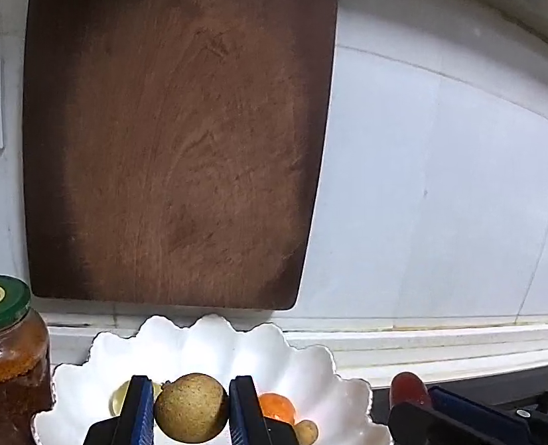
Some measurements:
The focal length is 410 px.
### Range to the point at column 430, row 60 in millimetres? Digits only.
393

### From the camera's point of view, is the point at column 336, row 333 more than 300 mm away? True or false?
True

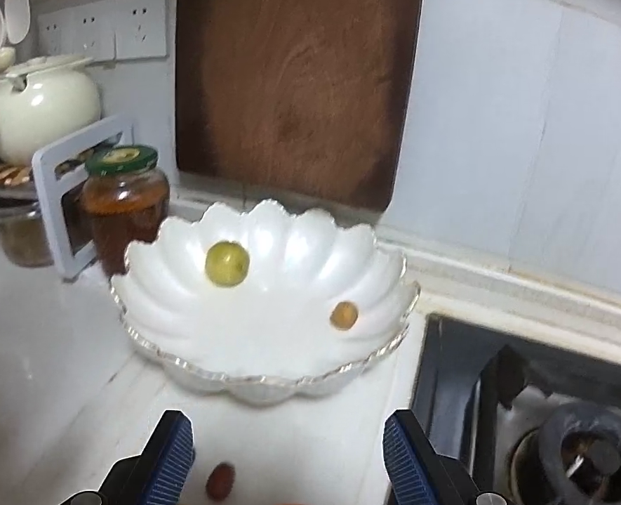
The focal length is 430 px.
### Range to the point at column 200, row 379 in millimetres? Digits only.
298

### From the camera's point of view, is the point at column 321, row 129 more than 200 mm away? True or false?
True

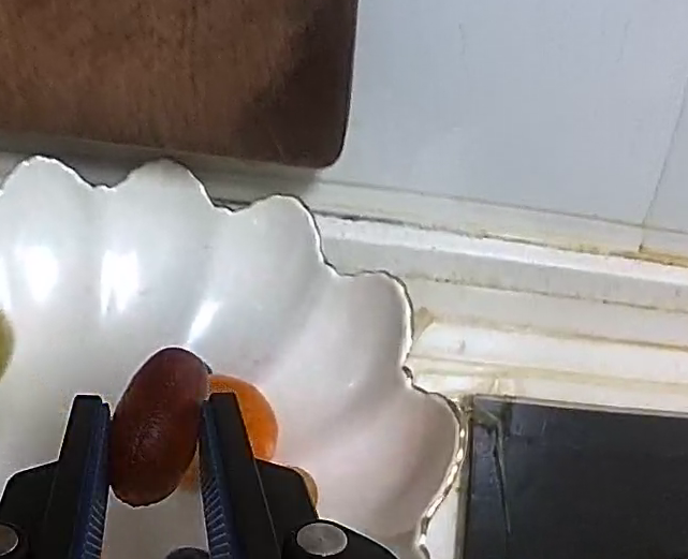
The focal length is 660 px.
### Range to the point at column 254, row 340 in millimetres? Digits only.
282

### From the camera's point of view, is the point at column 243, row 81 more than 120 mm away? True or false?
True

